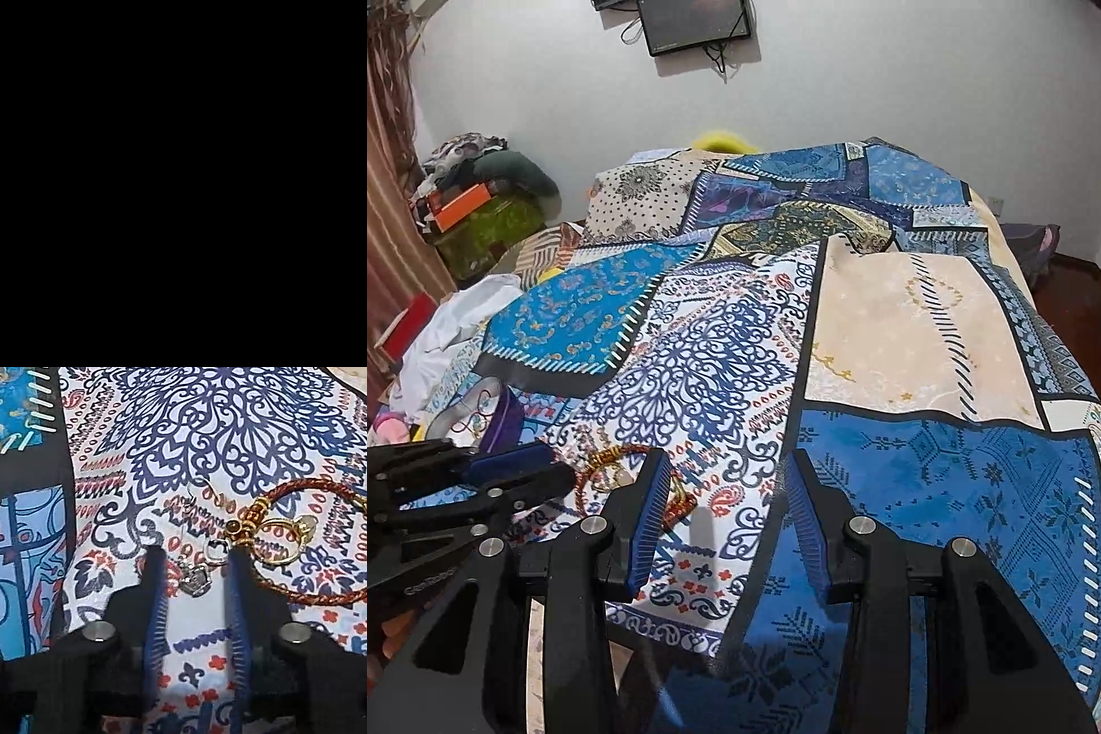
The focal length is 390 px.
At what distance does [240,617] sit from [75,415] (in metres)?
0.16

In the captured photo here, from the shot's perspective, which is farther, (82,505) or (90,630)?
(82,505)

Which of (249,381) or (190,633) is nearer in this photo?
(190,633)

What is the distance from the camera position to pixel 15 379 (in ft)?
0.66

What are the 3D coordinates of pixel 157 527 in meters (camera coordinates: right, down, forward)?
(-0.009, -0.008, 0.135)

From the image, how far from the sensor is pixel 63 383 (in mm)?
211

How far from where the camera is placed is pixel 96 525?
5.38 inches

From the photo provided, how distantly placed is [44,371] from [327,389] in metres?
0.17

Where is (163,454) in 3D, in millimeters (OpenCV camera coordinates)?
(-8, -37, 146)

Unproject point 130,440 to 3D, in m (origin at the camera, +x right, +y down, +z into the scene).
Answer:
(-0.022, -0.045, 0.157)

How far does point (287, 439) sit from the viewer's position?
15.6cm

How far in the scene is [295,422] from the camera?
0.533ft

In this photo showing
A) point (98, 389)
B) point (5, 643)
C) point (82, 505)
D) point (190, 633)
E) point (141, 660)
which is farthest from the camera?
point (98, 389)

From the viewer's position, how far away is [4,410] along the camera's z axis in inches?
7.70

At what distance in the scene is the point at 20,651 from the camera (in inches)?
5.63

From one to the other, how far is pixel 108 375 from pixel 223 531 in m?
0.13

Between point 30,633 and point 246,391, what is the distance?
0.465 ft

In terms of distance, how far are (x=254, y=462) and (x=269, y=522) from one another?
2.8 cm

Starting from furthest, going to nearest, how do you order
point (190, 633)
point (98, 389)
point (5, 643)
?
point (98, 389)
point (5, 643)
point (190, 633)

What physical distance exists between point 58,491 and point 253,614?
0.12 metres

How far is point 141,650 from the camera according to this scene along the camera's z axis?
0.277 feet

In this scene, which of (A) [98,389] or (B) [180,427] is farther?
(A) [98,389]

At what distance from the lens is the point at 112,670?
0.08 m
